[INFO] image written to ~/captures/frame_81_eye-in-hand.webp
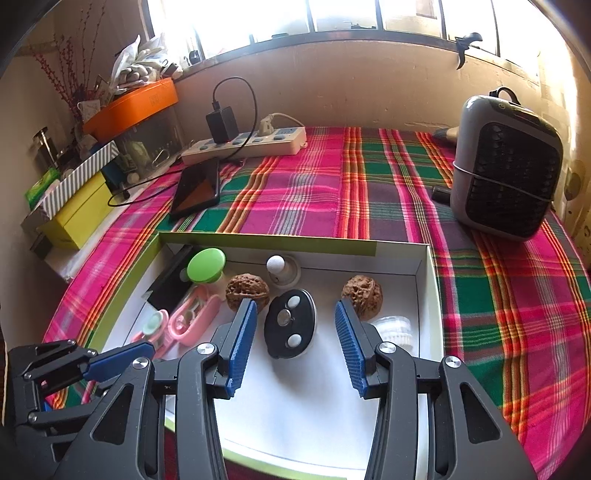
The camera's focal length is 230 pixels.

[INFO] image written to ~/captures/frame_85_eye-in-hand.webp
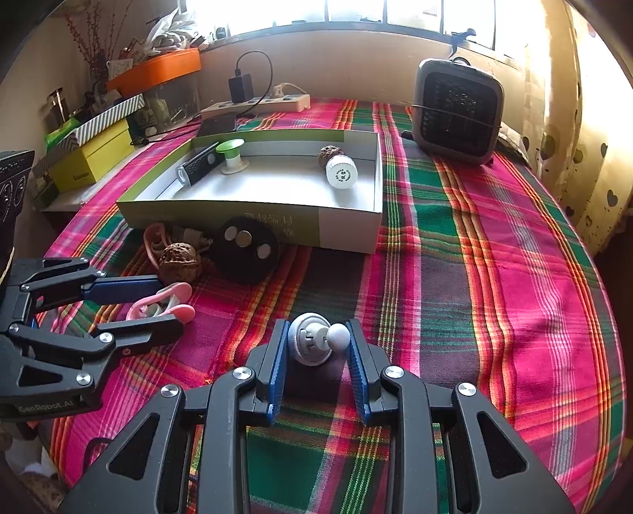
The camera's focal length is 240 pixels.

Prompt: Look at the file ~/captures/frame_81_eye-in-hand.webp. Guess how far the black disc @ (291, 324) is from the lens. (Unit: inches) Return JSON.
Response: {"estimate_in": 4.8}

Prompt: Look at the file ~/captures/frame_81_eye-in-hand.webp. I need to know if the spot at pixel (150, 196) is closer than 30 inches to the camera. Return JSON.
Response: {"estimate": true}

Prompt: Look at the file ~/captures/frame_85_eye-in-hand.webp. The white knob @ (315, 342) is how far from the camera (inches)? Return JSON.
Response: {"estimate_in": 4.2}

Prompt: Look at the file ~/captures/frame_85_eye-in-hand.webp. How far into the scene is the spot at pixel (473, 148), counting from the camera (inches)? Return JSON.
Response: {"estimate_in": 9.1}

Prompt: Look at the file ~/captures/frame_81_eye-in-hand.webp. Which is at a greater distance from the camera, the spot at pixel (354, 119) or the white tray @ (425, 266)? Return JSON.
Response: {"estimate": "spot at pixel (354, 119)"}

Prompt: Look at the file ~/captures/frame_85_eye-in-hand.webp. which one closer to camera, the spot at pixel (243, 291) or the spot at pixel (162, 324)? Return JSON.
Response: {"estimate": "spot at pixel (162, 324)"}

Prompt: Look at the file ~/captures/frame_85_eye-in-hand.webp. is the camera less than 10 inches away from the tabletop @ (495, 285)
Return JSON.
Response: {"estimate": true}

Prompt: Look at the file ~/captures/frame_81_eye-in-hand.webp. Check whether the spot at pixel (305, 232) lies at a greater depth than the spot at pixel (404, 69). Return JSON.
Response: {"estimate": false}

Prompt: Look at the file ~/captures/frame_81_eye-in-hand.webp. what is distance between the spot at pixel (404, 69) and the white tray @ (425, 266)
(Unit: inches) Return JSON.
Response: {"estimate_in": 16.8}

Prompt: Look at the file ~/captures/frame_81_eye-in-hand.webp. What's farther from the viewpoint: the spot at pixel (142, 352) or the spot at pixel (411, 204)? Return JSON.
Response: {"estimate": "spot at pixel (411, 204)"}

